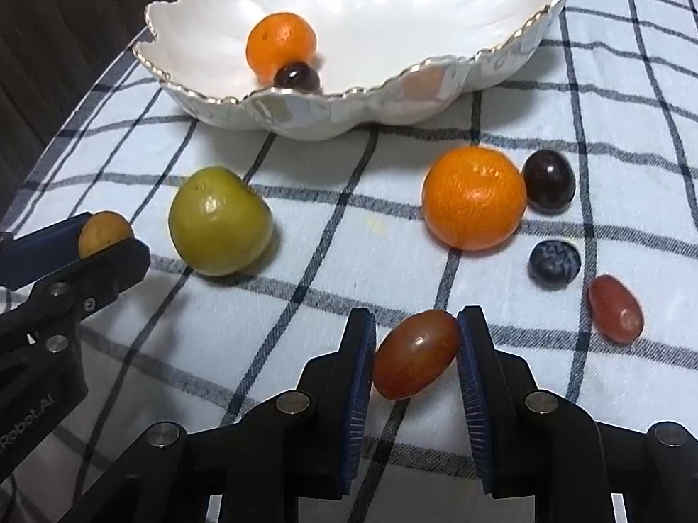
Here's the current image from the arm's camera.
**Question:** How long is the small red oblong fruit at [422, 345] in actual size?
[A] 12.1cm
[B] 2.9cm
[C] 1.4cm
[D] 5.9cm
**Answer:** B

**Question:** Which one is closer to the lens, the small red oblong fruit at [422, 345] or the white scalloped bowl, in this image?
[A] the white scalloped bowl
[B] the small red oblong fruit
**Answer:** B

